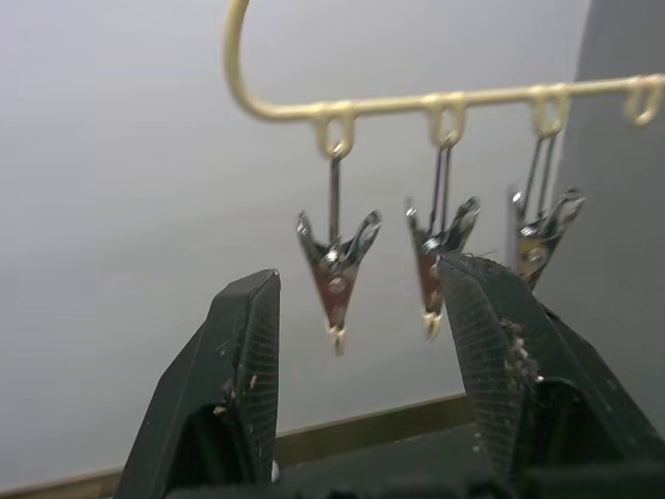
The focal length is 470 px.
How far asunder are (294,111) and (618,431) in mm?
156

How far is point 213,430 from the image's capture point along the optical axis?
0.07 metres

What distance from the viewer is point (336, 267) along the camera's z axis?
19.9 centimetres

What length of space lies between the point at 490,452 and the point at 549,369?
0.84 inches

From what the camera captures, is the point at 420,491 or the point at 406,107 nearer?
the point at 420,491

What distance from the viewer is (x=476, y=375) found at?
0.08 m

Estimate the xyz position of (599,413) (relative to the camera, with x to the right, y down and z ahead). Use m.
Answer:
(0.035, 0.021, 0.061)

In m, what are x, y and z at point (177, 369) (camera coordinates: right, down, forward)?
(-0.024, 0.018, 0.072)

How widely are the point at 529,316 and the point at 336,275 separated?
13.2 cm

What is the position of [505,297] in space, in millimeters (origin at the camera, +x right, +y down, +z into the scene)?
(29, 8, 77)

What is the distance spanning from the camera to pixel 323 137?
7.95 inches

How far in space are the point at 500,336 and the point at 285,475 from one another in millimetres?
1031

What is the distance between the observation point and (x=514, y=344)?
0.07m

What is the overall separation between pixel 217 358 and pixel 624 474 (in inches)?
2.11

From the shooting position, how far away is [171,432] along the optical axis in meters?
0.06

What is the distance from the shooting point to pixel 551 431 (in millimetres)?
65

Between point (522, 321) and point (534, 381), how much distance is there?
0.035ft

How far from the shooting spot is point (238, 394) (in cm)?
6.7

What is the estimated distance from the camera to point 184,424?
6.3 centimetres
